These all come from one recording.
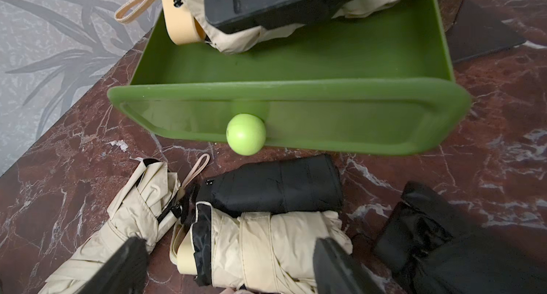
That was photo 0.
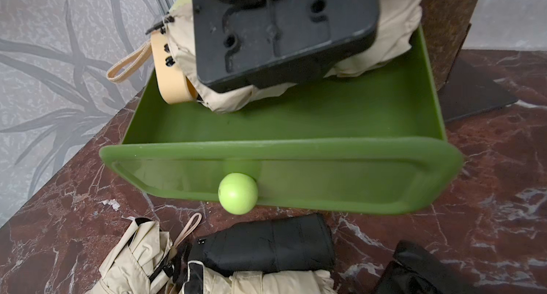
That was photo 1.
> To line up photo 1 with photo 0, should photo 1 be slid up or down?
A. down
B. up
B. up
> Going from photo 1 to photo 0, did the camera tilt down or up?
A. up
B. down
B. down
